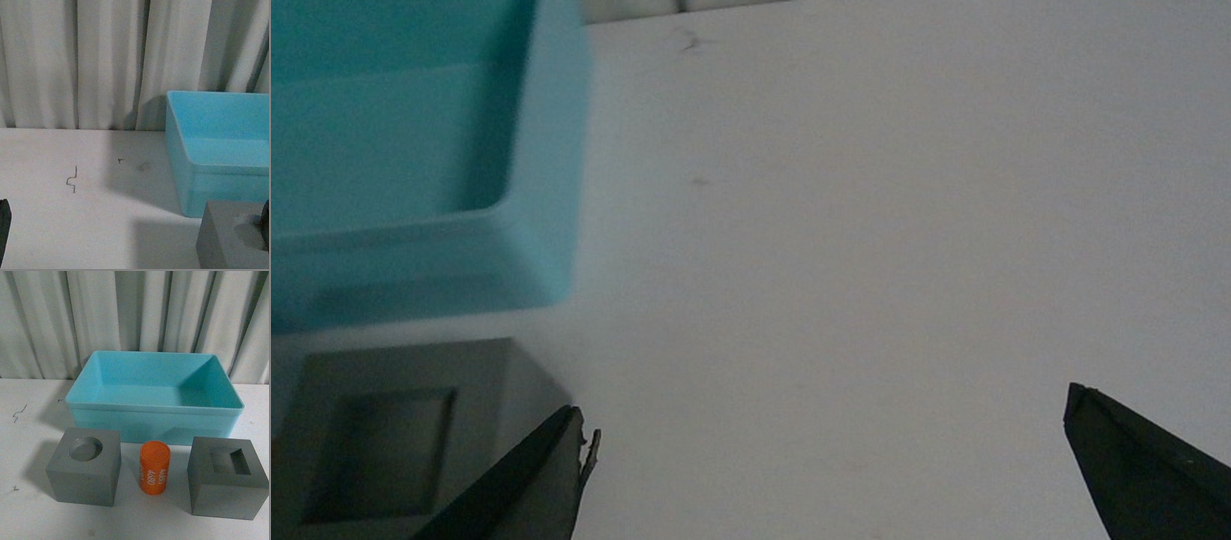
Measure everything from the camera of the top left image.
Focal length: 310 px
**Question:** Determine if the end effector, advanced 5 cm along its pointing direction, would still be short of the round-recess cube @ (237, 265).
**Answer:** Yes.

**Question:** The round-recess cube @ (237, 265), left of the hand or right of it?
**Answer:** Right.

